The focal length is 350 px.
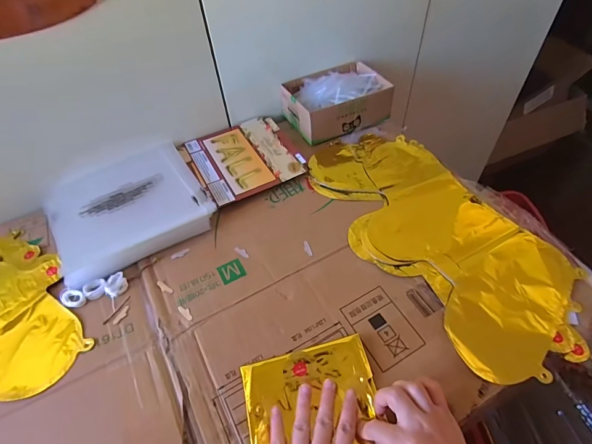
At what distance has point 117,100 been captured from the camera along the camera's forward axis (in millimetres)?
660

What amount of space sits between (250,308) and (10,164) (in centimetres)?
44.7

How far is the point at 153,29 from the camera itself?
64.5 cm

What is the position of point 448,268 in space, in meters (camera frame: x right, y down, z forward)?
(0.212, 0.064, 0.487)

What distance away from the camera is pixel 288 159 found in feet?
2.070

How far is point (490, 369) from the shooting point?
0.406 m

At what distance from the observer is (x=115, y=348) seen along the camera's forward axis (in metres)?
0.443

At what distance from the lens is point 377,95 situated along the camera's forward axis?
25.67 inches

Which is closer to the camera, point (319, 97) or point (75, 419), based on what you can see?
point (75, 419)

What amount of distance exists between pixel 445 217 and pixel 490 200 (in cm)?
45.7

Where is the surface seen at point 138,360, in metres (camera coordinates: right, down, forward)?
(-0.189, 0.166, 0.430)

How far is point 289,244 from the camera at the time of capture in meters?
0.527

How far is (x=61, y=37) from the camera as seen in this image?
0.574m

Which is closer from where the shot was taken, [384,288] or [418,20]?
[384,288]

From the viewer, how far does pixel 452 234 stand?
0.517 metres

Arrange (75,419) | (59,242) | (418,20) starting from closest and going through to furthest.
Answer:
1. (75,419)
2. (59,242)
3. (418,20)

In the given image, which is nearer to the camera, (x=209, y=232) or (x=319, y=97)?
(x=209, y=232)

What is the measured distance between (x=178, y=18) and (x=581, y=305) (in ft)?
2.564

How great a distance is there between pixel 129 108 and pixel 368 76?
46.7 cm

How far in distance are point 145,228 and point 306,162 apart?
0.288m

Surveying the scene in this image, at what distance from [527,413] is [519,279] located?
0.898ft

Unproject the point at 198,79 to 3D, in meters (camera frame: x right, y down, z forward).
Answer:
(-0.193, -0.283, 0.705)

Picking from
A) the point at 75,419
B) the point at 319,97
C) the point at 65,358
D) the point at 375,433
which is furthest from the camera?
the point at 319,97
